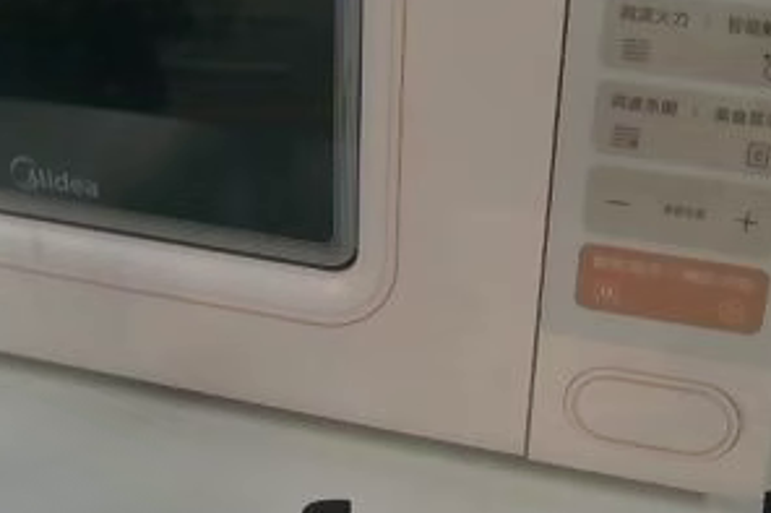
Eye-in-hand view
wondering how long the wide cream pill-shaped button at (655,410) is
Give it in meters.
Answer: 0.056 meters
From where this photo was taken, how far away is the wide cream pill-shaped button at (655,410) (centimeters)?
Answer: 33.6 centimeters
